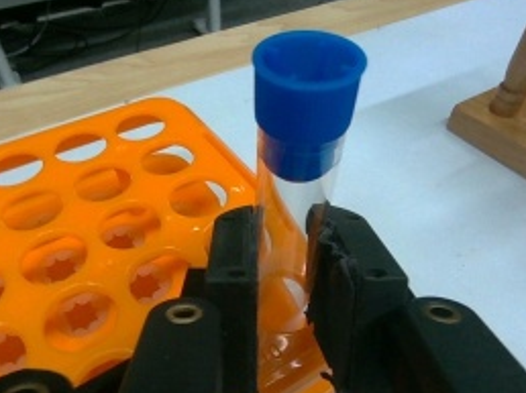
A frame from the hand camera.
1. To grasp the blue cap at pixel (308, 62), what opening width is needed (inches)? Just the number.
0.5
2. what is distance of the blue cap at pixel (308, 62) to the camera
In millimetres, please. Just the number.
59
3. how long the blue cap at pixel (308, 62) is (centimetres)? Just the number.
2.0
